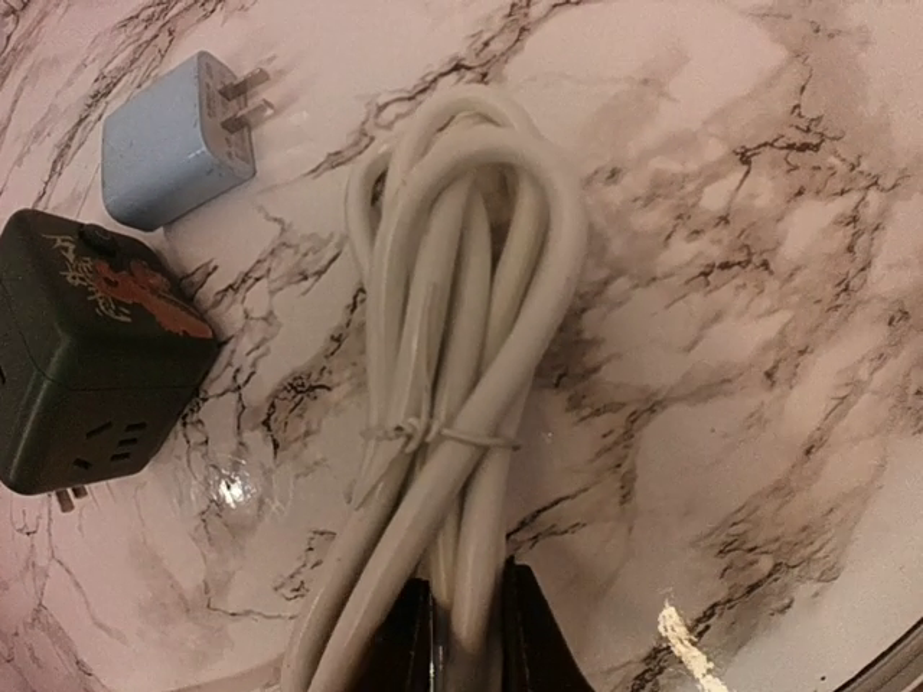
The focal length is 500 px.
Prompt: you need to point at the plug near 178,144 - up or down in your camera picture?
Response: up

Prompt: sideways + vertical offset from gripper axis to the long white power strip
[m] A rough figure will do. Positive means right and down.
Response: 0.00, -0.05

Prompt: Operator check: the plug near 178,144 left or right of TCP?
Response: left

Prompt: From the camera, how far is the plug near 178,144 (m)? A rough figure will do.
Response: 0.11

